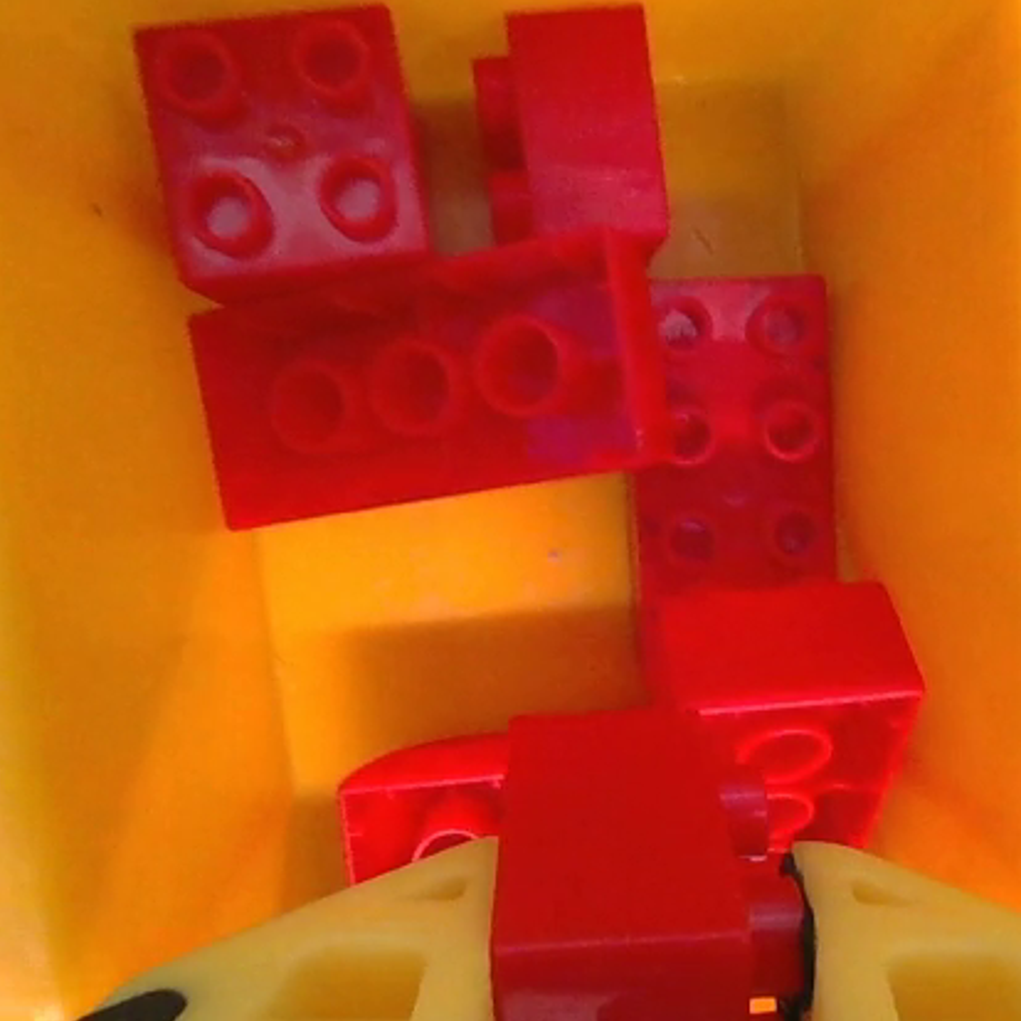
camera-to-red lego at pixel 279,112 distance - 120mm
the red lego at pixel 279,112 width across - 31mm
